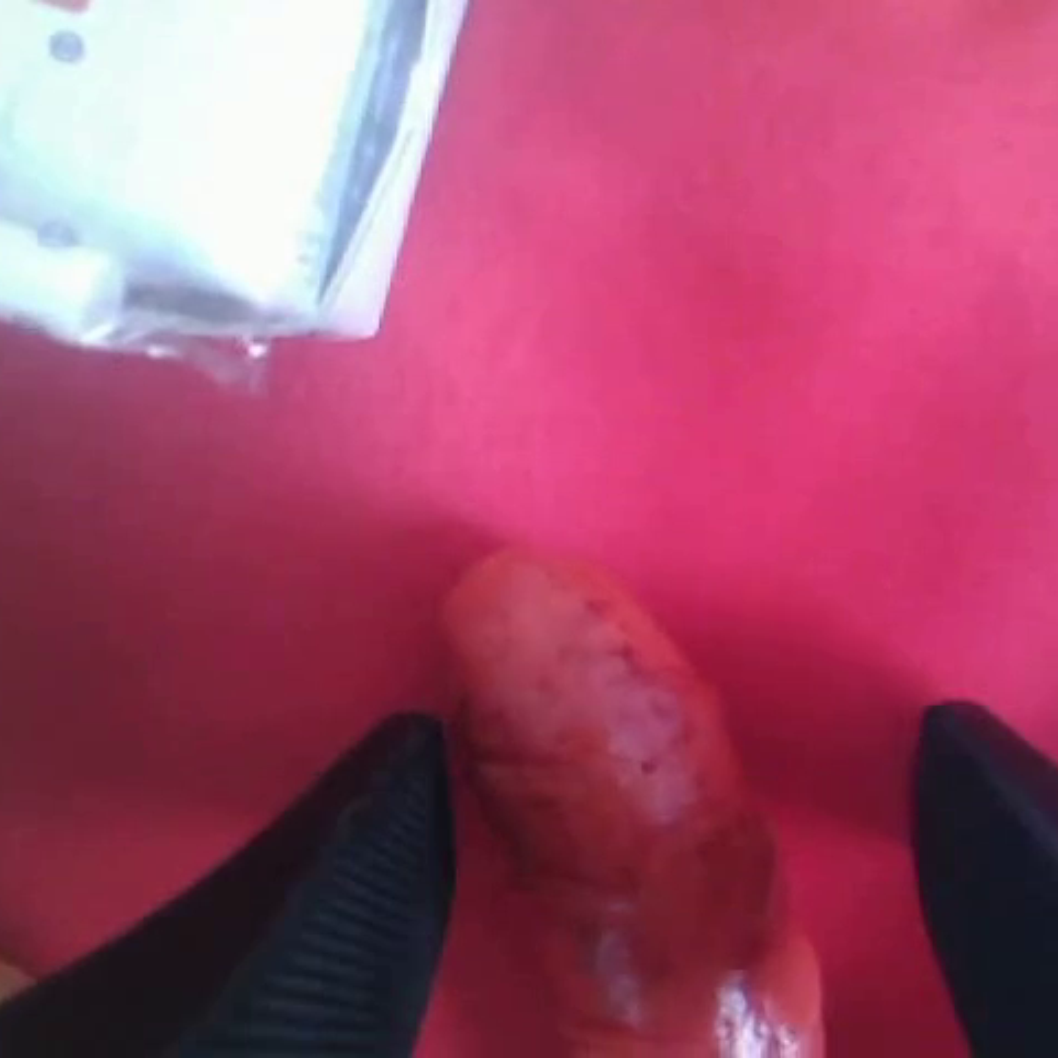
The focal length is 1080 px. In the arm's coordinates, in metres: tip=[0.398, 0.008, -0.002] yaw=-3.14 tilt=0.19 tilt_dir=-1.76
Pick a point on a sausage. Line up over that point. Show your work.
Sausage: pixel (607, 774)
Going straight down, the gripper lands at: (682, 790)
Error right in the picture ≈ -0.008 m
Error up in the picture ≈ 0.007 m
Picture right, in the arm's axes = (cos(yaw), sin(yaw)) = (cos(-3.14), sin(-3.14)) = (-1.000, -0.002)
Picture up, in the arm's axes = (-sin(yaw), cos(yaw)) = (0.002, -1.000)
Move = error right * picture right + error up * picture up = -0.008 * (-1.000, -0.002) + 0.007 * (0.002, -1.000) = (0.008, -0.007) m
Goal = tip + move = (0.398, 0.008) + (0.008, -0.007) = (0.406, 0.001) m
Distance to move = sqrt(0.008^2 + (-0.007)^2) = 0.011 m
Lined up already (within 0.02 m)? 0.011 < 0.02, so yes
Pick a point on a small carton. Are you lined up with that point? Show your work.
Small carton: pixel (188, 153)
Going straight down, the gripper lands at: (682, 790)
Error right in the picture ≈ -0.039 m
Error up in the picture ≈ 0.062 m
Picture right, in the arm's axes = (cos(yaw), sin(yaw)) = (cos(-3.14), sin(-3.14)) = (-1.000, -0.002)
Picture up, in the arm's axes = (-sin(yaw), cos(yaw)) = (0.002, -1.000)
Move = error right * picture right + error up * picture up = -0.039 * (-1.000, -0.002) + 0.062 * (0.002, -1.000) = (0.039, -0.062) m
Goal = tip + move = (0.398, 0.008) + (0.039, -0.062) = (0.437, -0.054) m
Distance to move = sqrt(0.039^2 + (-0.062)^2) = 0.073 m
Lined up (within 0.02 m)? 0.073 >= 0.02, so no
